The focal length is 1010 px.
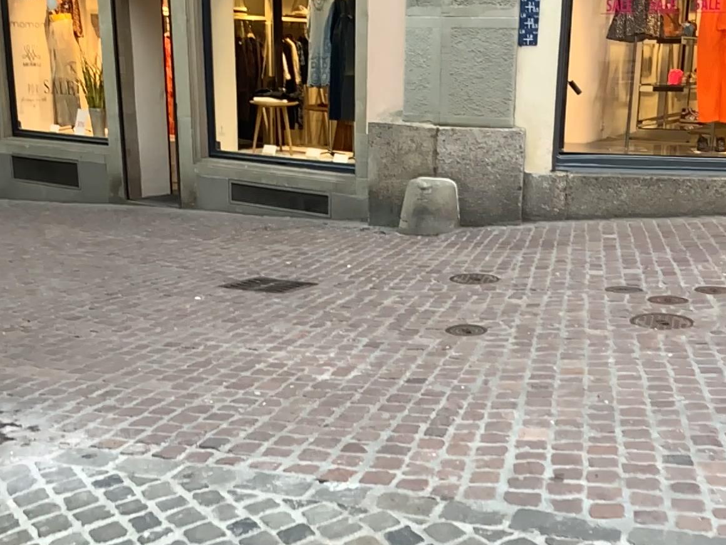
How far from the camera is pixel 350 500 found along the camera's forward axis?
115 inches

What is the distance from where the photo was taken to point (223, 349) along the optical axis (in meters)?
4.56

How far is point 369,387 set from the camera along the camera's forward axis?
3944mm

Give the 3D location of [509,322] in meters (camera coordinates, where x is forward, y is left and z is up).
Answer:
(4.90, -0.72, -0.24)

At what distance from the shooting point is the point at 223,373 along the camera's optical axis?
4.19 metres

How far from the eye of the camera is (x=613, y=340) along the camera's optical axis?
4.50 metres

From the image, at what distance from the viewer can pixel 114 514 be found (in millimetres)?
2877

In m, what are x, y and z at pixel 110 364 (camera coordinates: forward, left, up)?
(4.39, 1.09, -0.40)

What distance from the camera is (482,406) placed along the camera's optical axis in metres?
3.67

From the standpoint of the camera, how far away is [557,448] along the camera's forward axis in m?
3.22

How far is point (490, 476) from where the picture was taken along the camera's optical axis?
3.03 metres

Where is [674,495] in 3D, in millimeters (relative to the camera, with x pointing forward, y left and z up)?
(2830, -893, -640)
